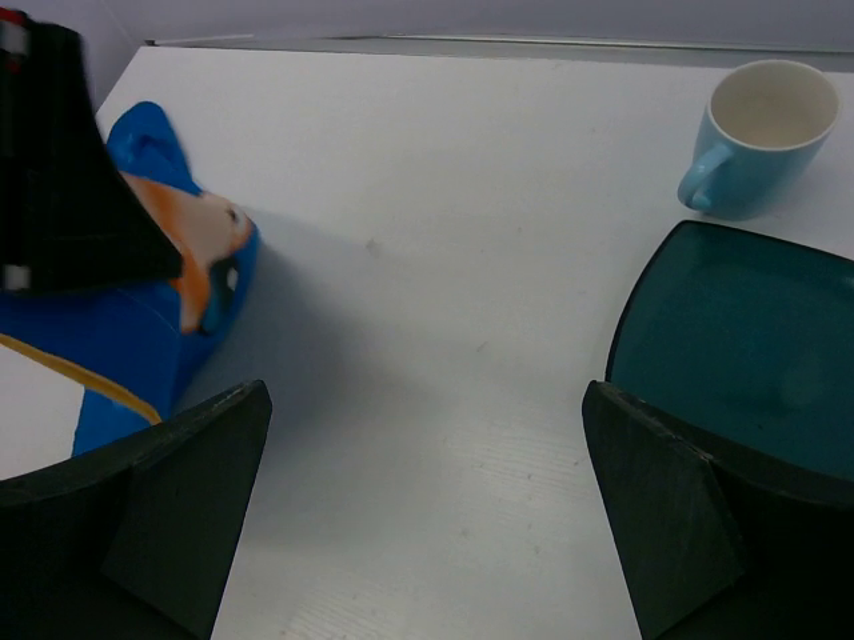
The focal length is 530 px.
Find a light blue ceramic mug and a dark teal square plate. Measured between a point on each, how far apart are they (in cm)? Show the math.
Light blue ceramic mug: pixel (759, 134), depth ≈ 39.8 cm
Dark teal square plate: pixel (734, 347), depth ≈ 38.5 cm
Difference across the image ≈ 16.5 cm
Depth difference = 39.8 - 38.5 = 1.3 cm
Distance = sqrt(difference across the image^2 + depth difference^2) = sqrt(16.5^2 + 1.3^2) = 16.6 cm
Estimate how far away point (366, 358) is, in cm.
46.2
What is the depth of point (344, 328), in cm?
48.0
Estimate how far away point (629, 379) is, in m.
0.39
